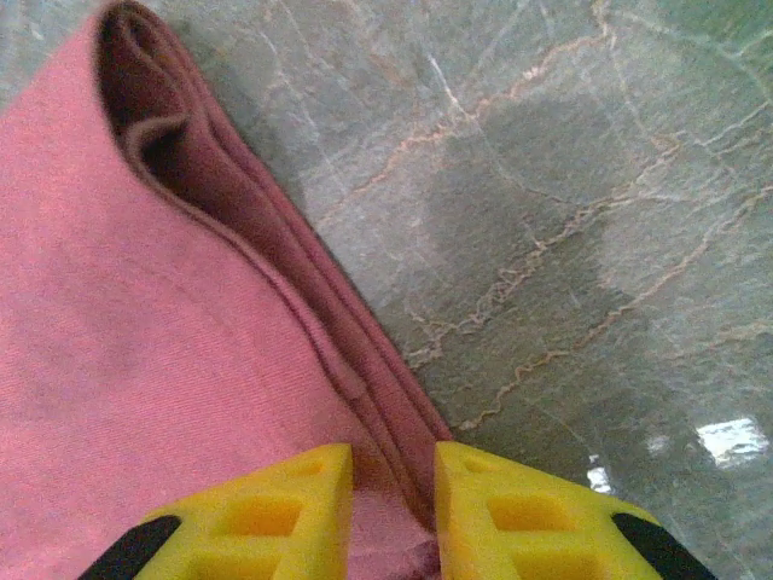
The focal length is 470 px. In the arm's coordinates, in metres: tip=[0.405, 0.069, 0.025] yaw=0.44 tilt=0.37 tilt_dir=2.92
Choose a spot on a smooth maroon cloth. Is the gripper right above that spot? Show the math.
Smooth maroon cloth: pixel (189, 343)
Going straight down, the gripper lands at: (393, 463)
Offset right in the picture ≈ -0.044 m
Offset up in the picture ≈ 0.021 m
Picture right, in the arm's axes = (cos(yaw), sin(yaw)) = (cos(0.44), sin(0.44)) = (0.905, 0.426)
Picture up, in the arm's axes = (-sin(yaw), cos(yaw)) = (-0.426, 0.905)
Move = offset right * picture right + offset up * picture up = -0.044 * (0.905, 0.426) + 0.021 * (-0.426, 0.905) = (-0.049, 0.000) m
Goal = tip + move = (0.405, 0.069) + (-0.049, 0.000) = (0.356, 0.069) m
Distance to move = sqrt((-0.049)^2 + 0.000^2) = 0.049 m
Lined up (within 0.02 m)? 0.049 >= 0.02, so no
